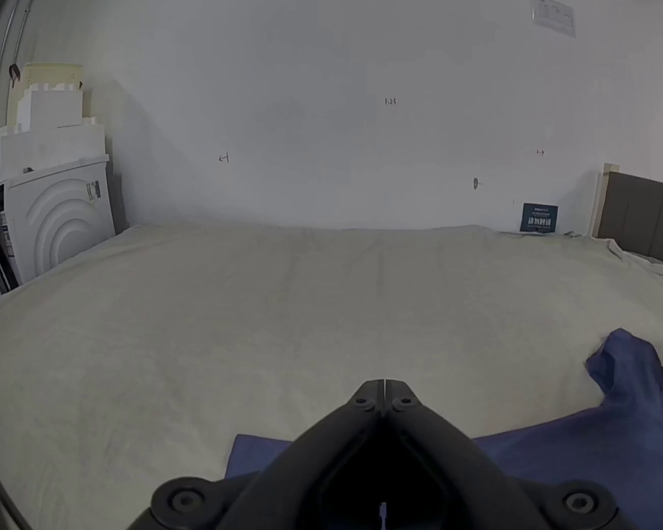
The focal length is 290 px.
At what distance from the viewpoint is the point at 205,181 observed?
1109mm

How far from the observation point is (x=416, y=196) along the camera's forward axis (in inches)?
39.83

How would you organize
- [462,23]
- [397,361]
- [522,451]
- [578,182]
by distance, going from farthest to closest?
1. [578,182]
2. [462,23]
3. [397,361]
4. [522,451]

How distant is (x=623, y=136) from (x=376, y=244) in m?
1.262

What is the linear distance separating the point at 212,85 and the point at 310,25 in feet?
1.453

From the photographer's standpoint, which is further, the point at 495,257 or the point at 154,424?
the point at 495,257

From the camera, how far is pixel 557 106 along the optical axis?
0.769 meters

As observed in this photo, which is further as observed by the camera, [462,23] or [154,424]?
[462,23]

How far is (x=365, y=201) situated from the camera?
1047 millimetres

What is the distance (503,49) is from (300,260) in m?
1.056

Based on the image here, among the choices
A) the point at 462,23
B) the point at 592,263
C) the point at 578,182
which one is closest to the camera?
the point at 592,263

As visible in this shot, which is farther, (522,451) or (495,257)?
(495,257)

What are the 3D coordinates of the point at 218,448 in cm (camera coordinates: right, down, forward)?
(-12.8, 19.2, 25.5)

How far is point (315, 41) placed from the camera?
2.765 feet

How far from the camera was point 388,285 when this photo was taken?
1.888 ft

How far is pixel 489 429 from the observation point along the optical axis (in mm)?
252

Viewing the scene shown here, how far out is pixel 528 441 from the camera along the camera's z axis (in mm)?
217

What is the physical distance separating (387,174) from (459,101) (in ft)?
1.265

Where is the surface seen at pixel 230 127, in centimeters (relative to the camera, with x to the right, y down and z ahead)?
(-41.3, -52.6, 101.0)

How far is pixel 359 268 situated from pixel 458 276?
0.753ft

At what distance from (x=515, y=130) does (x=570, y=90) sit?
0.345m

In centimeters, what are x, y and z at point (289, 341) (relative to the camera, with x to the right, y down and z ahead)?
(-6.5, 11.4, 42.1)

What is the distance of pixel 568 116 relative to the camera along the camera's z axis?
2.538ft
